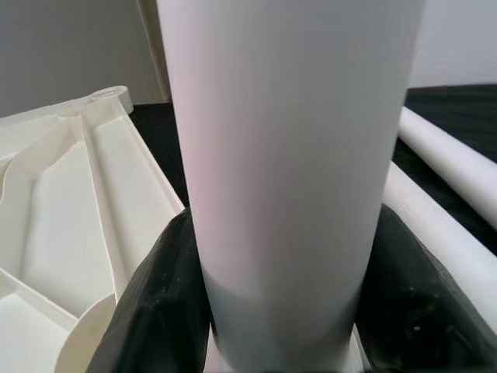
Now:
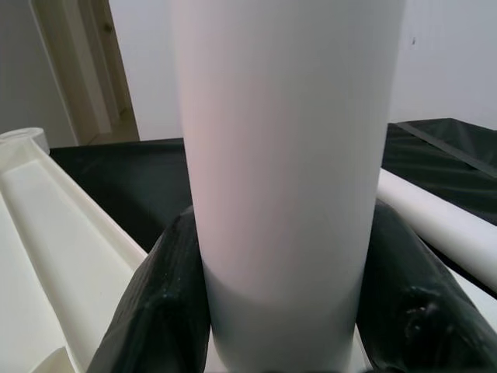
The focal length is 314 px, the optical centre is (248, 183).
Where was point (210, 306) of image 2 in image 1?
on the gripper
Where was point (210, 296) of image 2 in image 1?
on the gripper
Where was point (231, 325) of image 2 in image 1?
on the gripper
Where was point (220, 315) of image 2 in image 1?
on the gripper
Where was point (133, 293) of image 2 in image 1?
on the gripper
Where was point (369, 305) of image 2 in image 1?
on the gripper
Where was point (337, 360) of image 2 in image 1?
on the gripper
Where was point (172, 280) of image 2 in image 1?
on the gripper
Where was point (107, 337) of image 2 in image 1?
on the gripper
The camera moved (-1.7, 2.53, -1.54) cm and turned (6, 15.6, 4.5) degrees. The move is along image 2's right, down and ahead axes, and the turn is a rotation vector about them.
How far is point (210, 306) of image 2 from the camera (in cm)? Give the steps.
Match in image 1: it moves with the camera, so can't triangulate
Depth by eye ≈ 7.0 cm
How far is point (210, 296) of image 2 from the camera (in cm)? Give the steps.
Match in image 1: it moves with the camera, so can't triangulate
Depth by eye ≈ 6.8 cm
